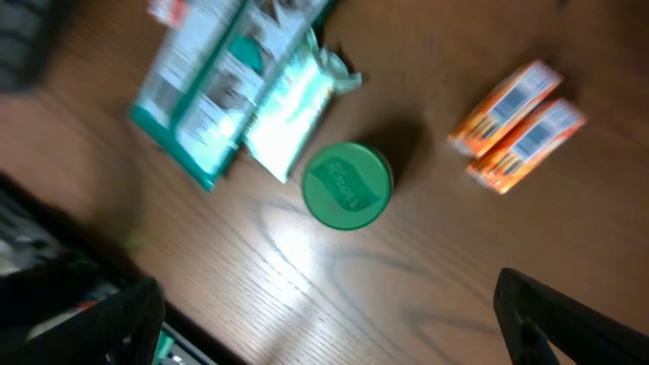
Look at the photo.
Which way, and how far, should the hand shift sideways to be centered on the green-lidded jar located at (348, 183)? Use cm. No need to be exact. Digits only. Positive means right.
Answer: +2
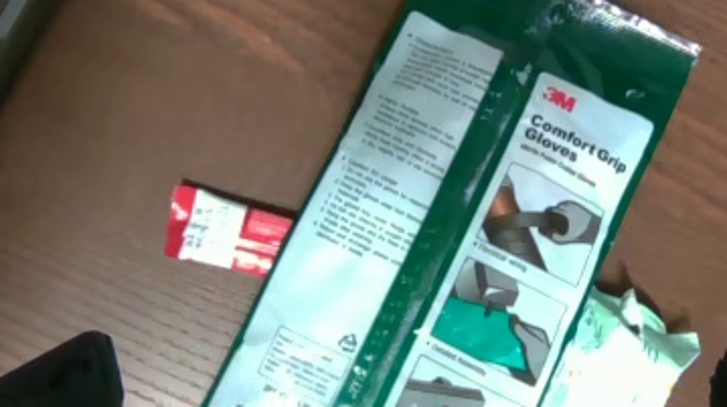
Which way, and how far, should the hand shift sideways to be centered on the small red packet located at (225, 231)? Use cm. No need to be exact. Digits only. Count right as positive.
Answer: -9
